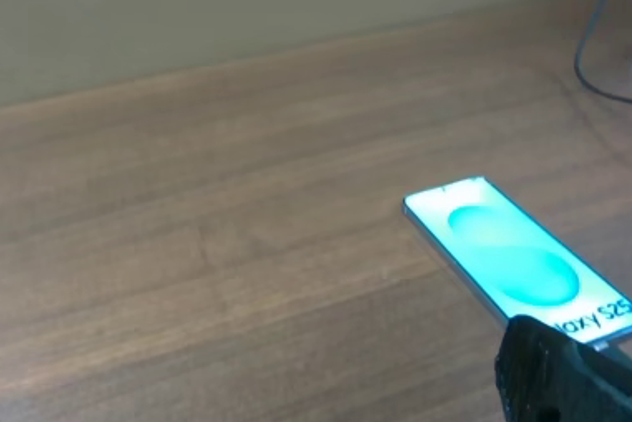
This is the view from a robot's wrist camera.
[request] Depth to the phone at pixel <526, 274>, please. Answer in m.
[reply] 0.320 m
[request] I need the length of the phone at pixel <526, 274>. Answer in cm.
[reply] 14.2 cm
